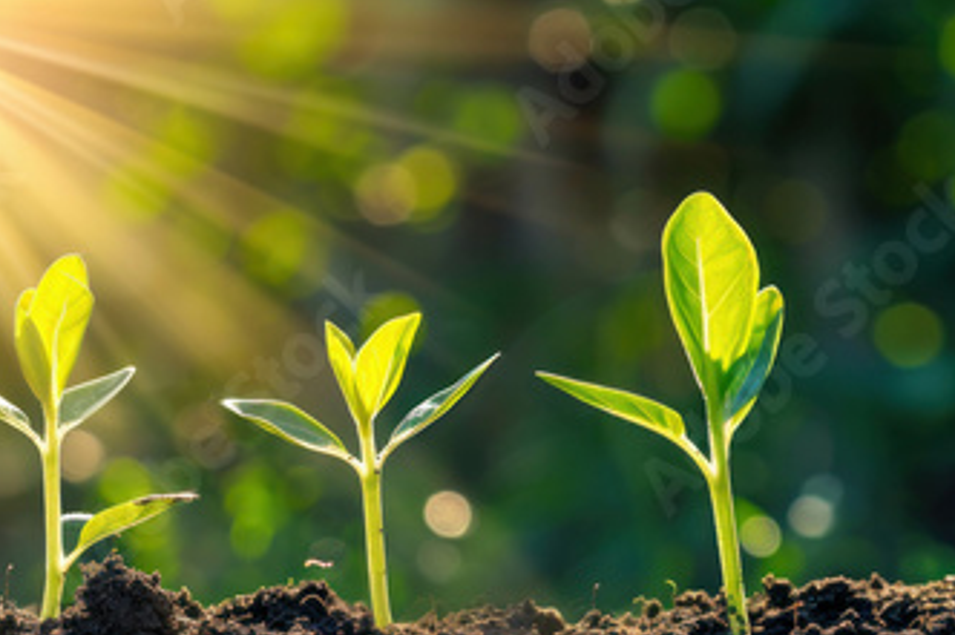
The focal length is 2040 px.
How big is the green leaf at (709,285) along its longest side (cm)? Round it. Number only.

4

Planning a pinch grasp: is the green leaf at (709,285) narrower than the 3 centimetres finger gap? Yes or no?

Yes.

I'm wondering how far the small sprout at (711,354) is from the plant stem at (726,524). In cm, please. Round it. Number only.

3

